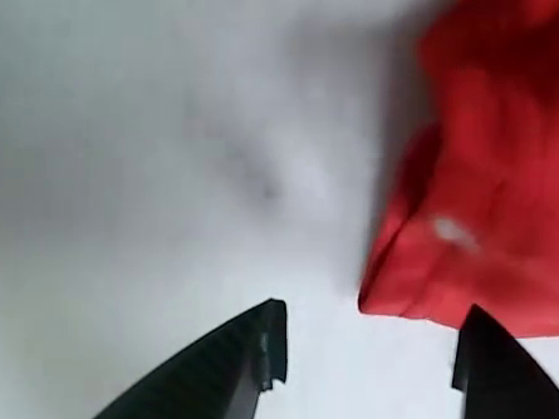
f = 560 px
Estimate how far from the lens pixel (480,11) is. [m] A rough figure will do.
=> 0.11
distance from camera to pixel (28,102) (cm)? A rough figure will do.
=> 13
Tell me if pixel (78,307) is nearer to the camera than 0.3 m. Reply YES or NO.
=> YES
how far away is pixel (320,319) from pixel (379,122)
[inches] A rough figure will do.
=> 2
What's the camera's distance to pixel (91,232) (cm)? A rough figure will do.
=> 15
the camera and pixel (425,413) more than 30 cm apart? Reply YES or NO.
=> NO
